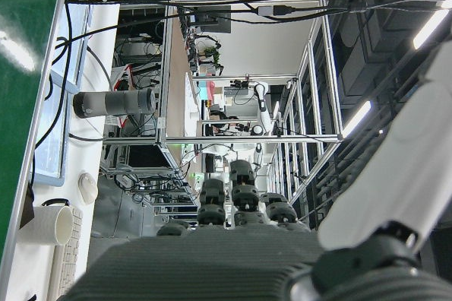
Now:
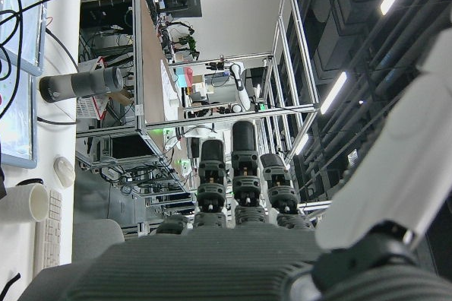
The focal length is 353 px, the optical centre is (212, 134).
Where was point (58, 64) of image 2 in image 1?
[93, 80]
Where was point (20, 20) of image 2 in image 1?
[68, 46]
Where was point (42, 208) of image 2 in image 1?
[65, 231]
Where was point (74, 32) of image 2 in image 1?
[110, 48]
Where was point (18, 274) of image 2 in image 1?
[34, 295]
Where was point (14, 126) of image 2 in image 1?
[47, 144]
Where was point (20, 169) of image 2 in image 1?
[47, 186]
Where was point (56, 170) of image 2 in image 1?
[80, 187]
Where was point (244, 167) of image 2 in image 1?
moved
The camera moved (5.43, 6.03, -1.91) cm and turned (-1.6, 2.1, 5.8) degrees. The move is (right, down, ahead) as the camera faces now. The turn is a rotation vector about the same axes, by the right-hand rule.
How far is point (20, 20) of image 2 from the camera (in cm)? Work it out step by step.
In image 1: (68, 46)
Lens distortion: small
Without the rotation = (68, 46) rotated by (1.6, -2.1, -5.8) degrees = (43, 50)
Parallax in y = 50 - 20 = 30 px
Pixels from centre = 50 - 134 = -84 px
Depth = (focal length * move down - pixels from centre * move ahead) / parallax = (353 * 6.03 - (-84) * (-1.91)) / 30 = (2128.59 - 160.44) / 30 = 1968.15 / 30 = 65.6 cm
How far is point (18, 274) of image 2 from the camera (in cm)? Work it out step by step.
In image 1: (34, 295)
Lens distortion: small
Without the rotation = (34, 295) rotated by (1.6, -2.1, -5.8) degrees = (37, 304)
Parallax in y = 304 - 274 = 30 px
Pixels from centre = 304 - 134 = 170 px
Depth = (focal length * move down - pixels from centre * move ahead) / parallax = (353 * 6.03 - 170 * (-1.91)) / 30 = (2128.59 - (-324.7)) / 30 = 2453.29 / 30 = 81.8 cm
